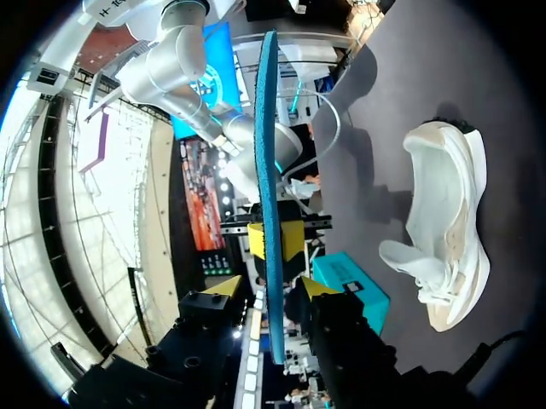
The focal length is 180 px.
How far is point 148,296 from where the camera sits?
410.9cm

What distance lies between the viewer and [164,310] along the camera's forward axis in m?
4.472

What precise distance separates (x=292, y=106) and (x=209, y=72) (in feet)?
10.229

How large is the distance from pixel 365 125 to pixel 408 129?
0.168 metres

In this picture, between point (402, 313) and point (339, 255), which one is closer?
point (402, 313)

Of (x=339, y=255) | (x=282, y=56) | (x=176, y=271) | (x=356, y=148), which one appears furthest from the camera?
(x=176, y=271)

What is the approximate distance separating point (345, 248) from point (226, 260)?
5.955 meters

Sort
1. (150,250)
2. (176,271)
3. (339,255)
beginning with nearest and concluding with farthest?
(339,255) → (150,250) → (176,271)

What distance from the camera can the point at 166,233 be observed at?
5.100 metres

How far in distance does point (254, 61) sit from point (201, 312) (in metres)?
3.566

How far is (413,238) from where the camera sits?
16.3 cm

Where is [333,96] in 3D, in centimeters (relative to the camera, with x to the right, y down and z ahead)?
(22.4, -40.7, 53.6)

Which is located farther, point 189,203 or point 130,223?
point 189,203

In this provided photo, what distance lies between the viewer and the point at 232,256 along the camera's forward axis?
6.095 metres

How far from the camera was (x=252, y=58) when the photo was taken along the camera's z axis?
2327 millimetres

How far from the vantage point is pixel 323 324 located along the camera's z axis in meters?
0.066

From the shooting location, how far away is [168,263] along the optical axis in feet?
16.647

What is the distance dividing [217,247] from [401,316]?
244.50 inches

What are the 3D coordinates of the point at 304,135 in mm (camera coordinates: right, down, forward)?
(261, -573, 1304)

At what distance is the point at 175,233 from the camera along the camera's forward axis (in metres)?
5.414

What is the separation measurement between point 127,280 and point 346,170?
578.0 cm

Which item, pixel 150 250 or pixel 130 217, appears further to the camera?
pixel 150 250

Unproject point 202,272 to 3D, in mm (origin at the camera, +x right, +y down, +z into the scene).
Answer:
(-2603, 2409, 6200)
